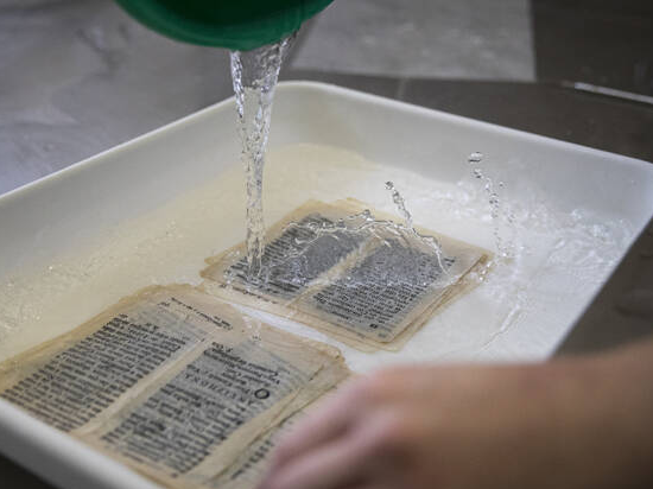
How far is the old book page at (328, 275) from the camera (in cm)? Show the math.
Opposite edges: (202, 277), (489, 253)
True size ≈ 22.8 cm
Size in pixels = sqrt((489 - 202)^2 + (277 - 253)^2) = 288 px
Focal length ≈ 780 px
Depth = focal length * true size / size in pixels = 780 * 22.8 / 288 = 61.8 cm
